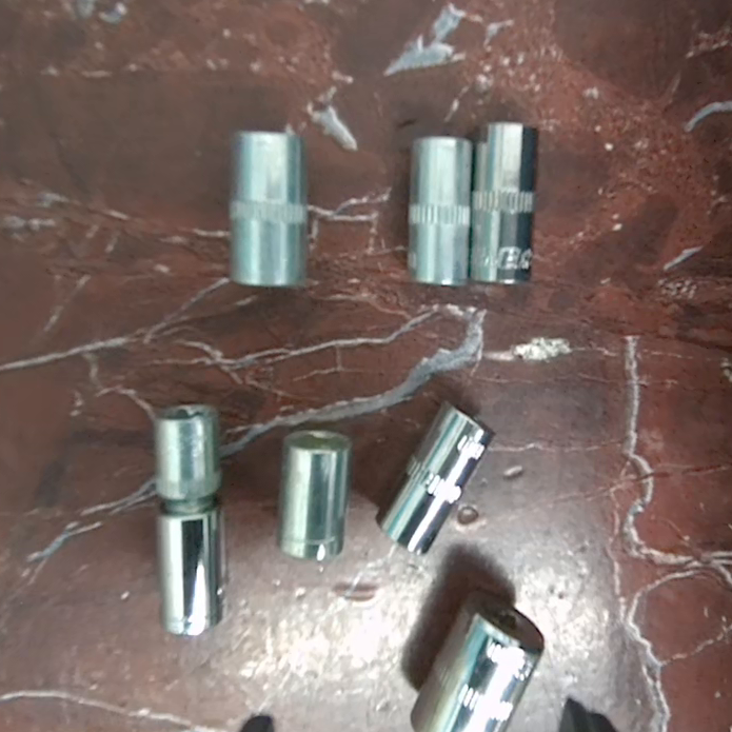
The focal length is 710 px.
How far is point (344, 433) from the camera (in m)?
0.135
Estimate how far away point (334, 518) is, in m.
0.127
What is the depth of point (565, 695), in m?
0.151
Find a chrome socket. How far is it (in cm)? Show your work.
Pixel: (449, 453)
Edges: (401, 544), (468, 415)
Size in pixels = sqrt((468 - 401)^2 + (544 - 415)^2) = 145 px
Actual size: about 2.5 cm
Depth = focal length * actual size / size in pixels = 710 * 2.5 / 145 = 12.2 cm
